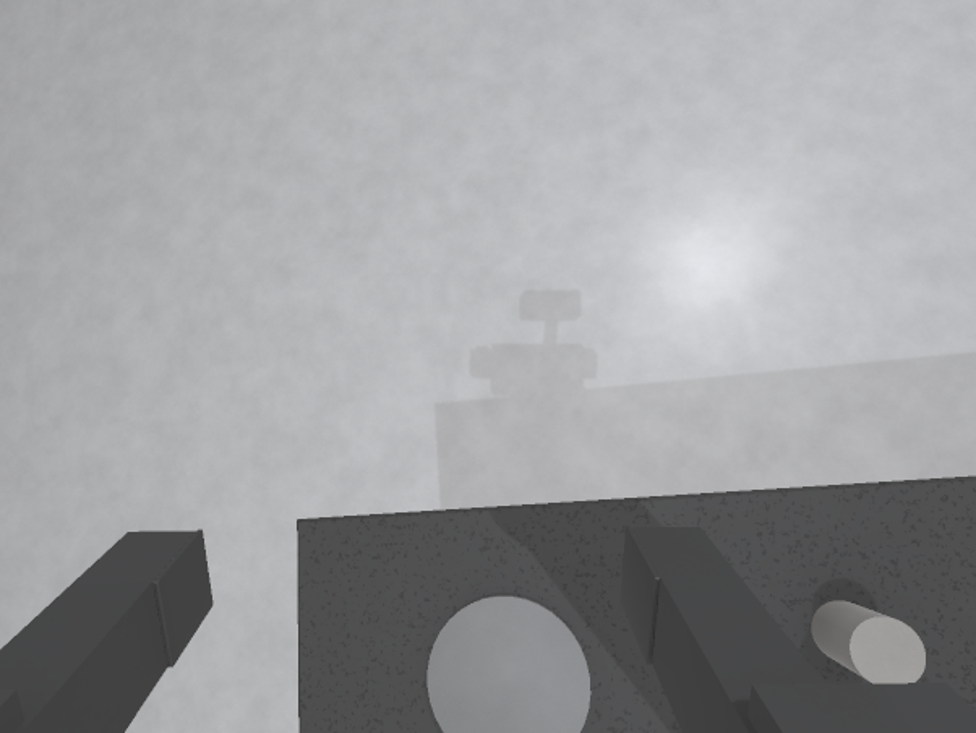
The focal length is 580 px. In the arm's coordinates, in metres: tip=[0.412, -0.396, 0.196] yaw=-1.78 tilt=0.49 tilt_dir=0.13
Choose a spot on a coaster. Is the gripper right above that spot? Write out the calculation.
Coaster: pixel (509, 683)
Spot straight below the gripper: (509, 523)
Offset right in the image ≈ -0.001 m
Offset up in the image ≈ -0.081 m
Image right, in the arm's axes = (cos(yaw), sin(yaw)) = (cos(-1.78), sin(-1.78)) = (-0.208, -0.978)
Image up, in the arm's axes = (-sin(yaw), cos(yaw)) = (0.978, -0.208)
Move = offset right × image right + offset up × image up = -0.001 × (-0.208, -0.978) + (-0.081) × (0.978, -0.208) = (-0.079, 0.018) m
Goal = tip + move = (0.412, -0.396) + (-0.079, 0.018) = (0.333, -0.378) m
Length of the move = √((-0.079)² + 0.018²) = 0.081 m
Lined up (within 0.02 m)? 0.081 ≥ 0.02, so no
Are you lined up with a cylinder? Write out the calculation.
Cylinder: pixel (869, 642)
Spot straight below the gripper: (509, 523)
Offset right in the image ≈ 0.155 m
Offset up in the image ≈ -0.048 m
Image right, in the arm's axes = (cos(yaw), sin(yaw)) = (cos(-1.78), sin(-1.78)) = (-0.208, -0.978)
Image up, in the arm's axes = (-sin(yaw), cos(yaw)) = (0.978, -0.208)
Move = offset right × image right + offset up × image up = 0.155 × (-0.208, -0.978) + (-0.048) × (0.978, -0.208) = (-0.079, -0.142) m
Goal = tip + move = (0.412, -0.396) + (-0.079, -0.142) = (0.333, -0.538) m
Length of the move = √((-0.079)² + (-0.142)²) = 0.162 m
Lined up (within 0.02 m)? 0.162 ≥ 0.02, so no
